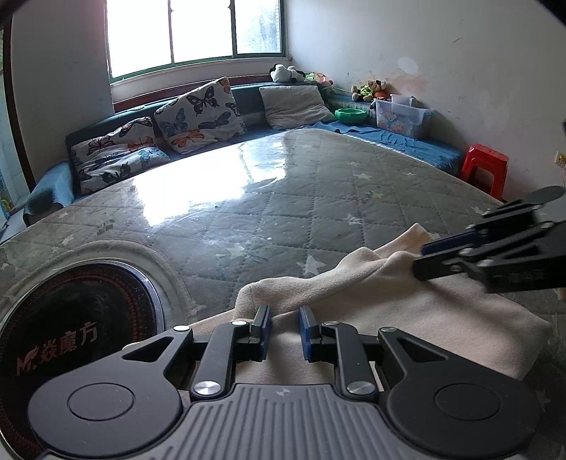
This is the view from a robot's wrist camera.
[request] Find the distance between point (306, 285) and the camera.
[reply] Around 7.2 inches.
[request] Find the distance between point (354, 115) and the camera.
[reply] Around 72.7 inches.
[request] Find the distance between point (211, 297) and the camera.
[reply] Around 7.7 inches.
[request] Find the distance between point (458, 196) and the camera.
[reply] Around 12.9 inches.
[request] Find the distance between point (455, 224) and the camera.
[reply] Around 10.6 inches.
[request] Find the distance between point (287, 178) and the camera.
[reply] Around 14.5 inches.
